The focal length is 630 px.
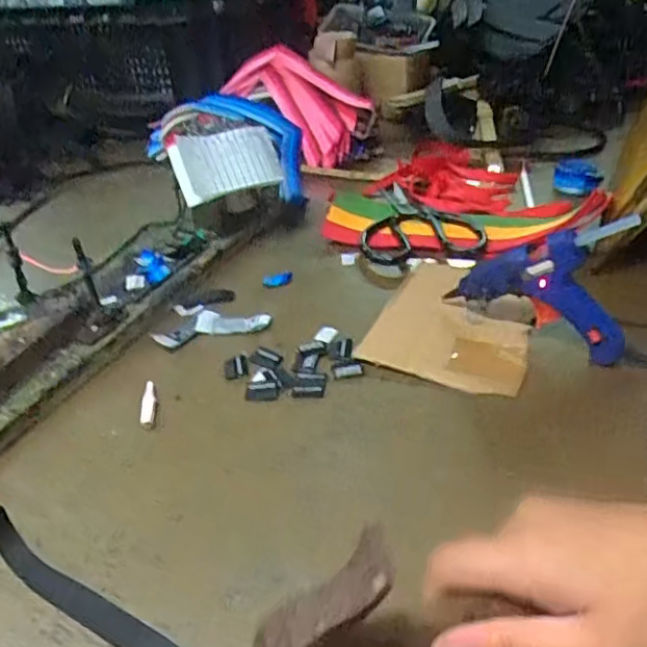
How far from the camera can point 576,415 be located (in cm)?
45.4

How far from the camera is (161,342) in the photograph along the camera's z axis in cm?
52.8

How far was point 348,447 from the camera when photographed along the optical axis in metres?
0.43

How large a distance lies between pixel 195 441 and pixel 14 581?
0.14 m

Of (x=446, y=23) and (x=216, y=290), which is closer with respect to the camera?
(x=216, y=290)

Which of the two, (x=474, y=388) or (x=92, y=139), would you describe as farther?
(x=92, y=139)

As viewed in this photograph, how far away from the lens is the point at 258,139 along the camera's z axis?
647 millimetres

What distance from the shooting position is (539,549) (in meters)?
0.23

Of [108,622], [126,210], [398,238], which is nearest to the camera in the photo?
[108,622]

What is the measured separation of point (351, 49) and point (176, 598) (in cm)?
86.8

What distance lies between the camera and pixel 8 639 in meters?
0.33

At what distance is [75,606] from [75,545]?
0.04m

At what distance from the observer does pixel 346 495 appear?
0.40 m

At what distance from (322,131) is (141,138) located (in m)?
0.31

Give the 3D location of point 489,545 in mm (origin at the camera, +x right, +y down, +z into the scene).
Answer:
(65, 87, 245)

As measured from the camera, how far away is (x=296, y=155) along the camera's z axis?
2.870 ft

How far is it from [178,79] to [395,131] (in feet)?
1.27

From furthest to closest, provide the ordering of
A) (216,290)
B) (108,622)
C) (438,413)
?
1. (216,290)
2. (438,413)
3. (108,622)

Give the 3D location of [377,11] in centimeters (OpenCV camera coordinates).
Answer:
(8.8, -50.9, 102.4)

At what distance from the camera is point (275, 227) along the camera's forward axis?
668 millimetres

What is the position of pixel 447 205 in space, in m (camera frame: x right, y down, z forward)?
(0.143, -0.136, 0.721)

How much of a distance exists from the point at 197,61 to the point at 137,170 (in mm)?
245

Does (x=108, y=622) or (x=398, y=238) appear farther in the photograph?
(x=398, y=238)
